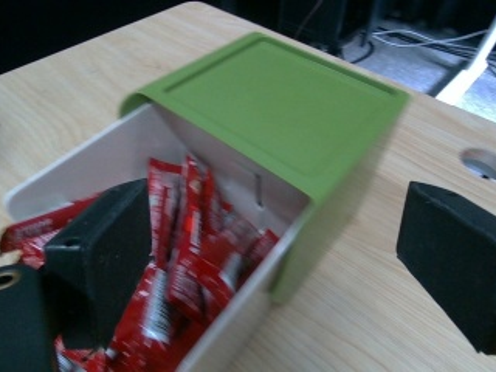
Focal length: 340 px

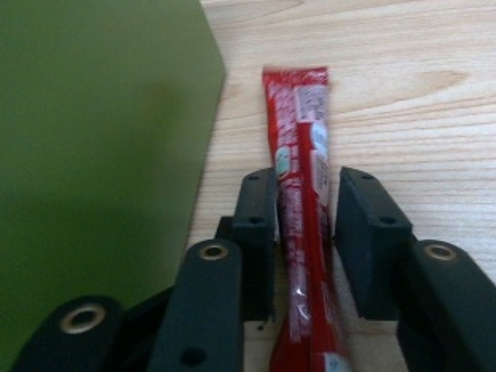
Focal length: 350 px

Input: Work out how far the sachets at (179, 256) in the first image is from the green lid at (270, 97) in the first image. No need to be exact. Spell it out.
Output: One hundred twenty millimetres.
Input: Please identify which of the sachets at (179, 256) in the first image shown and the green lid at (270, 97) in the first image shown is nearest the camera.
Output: The sachets.
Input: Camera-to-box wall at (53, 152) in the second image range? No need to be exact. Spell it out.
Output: Sixty-nine millimetres.
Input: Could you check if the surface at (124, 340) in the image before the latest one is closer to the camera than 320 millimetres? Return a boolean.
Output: True
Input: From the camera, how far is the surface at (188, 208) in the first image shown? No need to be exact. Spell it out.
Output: Two hundred fifteen millimetres.
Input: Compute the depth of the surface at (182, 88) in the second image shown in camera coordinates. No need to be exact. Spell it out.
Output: One hundred twenty-one millimetres.
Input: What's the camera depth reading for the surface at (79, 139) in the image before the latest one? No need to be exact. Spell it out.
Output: Three hundred seventy-eight millimetres.
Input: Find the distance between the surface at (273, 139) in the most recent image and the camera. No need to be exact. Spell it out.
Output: One hundred seven millimetres.
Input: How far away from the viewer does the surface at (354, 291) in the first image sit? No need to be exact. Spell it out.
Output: Two hundred seventy millimetres.
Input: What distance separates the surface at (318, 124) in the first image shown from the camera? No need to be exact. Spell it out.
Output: Two hundred nine millimetres.
